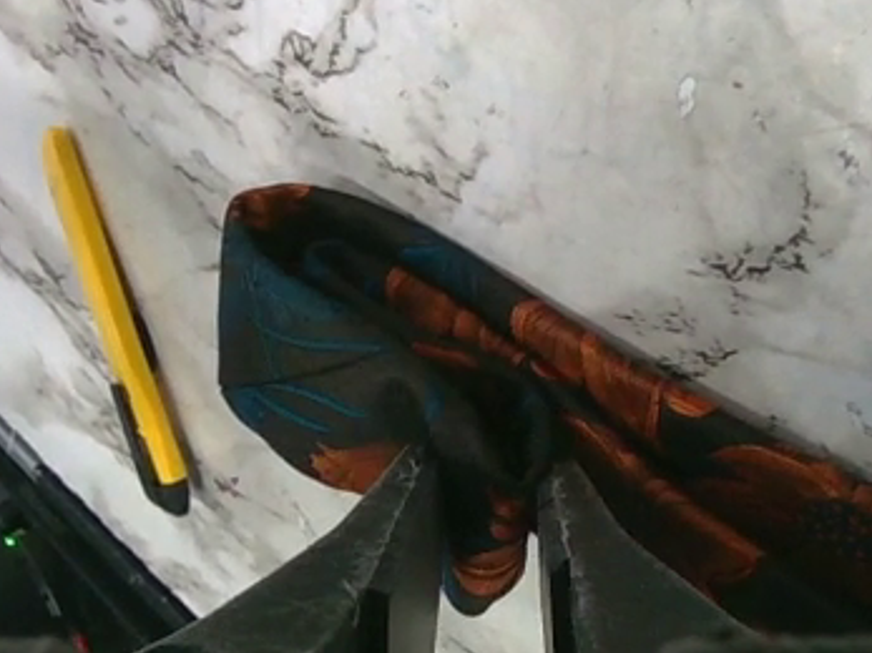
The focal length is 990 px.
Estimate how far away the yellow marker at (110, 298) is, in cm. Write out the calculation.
Physical span ≈ 10.2 cm
Edges: (59, 129), (175, 514)
Span in the image = √((175 − 59)² + (514 − 129)²) = 402 px
Distance from the camera = focal length × physical span / span in the image = 990 × 10.2 / 402 = 25.1 cm
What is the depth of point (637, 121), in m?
0.125
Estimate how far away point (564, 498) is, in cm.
12.0
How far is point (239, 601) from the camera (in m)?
0.090
